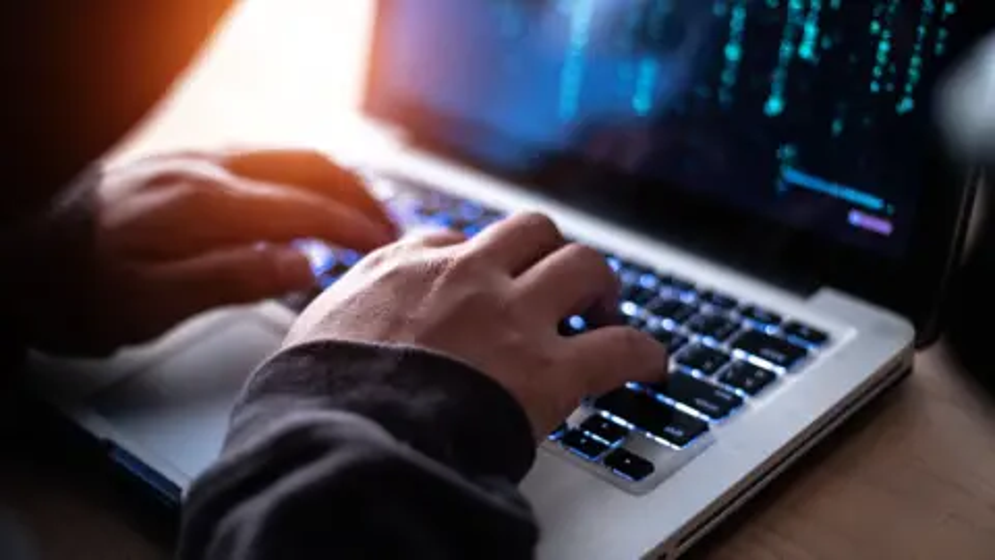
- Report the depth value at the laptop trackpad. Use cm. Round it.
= 69
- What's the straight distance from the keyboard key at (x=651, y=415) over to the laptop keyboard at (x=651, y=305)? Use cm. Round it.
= 8
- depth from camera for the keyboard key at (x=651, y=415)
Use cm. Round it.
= 66
